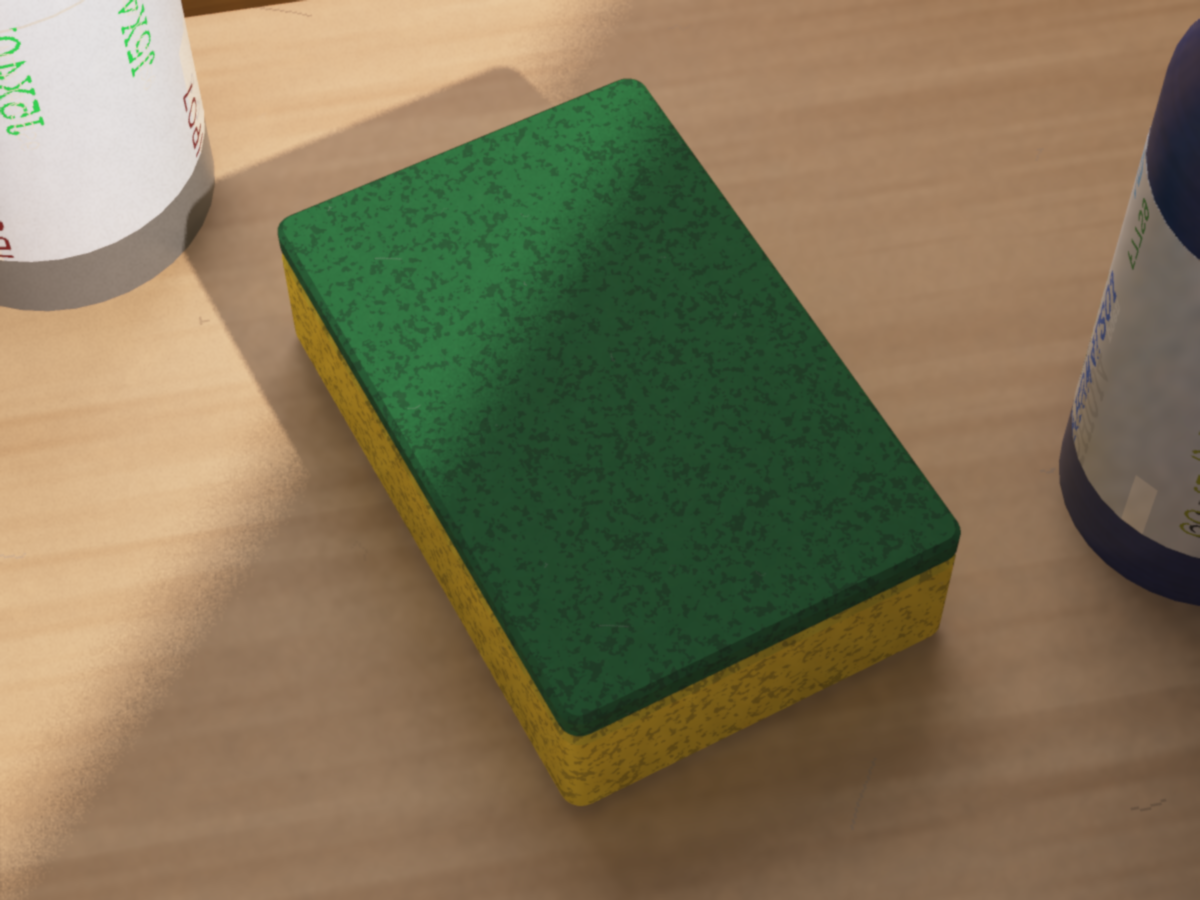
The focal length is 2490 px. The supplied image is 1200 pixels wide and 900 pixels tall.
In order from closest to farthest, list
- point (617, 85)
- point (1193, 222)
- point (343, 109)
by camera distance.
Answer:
1. point (1193, 222)
2. point (617, 85)
3. point (343, 109)

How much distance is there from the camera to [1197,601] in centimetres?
41.6

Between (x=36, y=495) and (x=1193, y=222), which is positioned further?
(x=36, y=495)

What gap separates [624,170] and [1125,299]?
94mm

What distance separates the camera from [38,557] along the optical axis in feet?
1.389

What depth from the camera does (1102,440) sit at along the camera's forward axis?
402 millimetres

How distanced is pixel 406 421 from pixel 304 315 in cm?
4.1

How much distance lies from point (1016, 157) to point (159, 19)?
162mm

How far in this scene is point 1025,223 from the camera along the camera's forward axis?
0.461m

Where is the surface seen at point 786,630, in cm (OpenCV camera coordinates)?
(2.9, 2.8, 38.1)

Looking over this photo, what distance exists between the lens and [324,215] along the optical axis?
0.422m

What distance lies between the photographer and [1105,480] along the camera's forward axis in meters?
0.407

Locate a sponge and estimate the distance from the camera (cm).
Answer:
[615,436], 39.8 cm

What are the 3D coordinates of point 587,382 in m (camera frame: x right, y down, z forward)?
(-0.002, -0.011, 0.404)

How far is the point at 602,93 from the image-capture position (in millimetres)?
437

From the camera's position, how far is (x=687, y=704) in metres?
0.385

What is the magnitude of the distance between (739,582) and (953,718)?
0.160 ft

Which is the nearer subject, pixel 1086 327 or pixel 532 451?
pixel 532 451
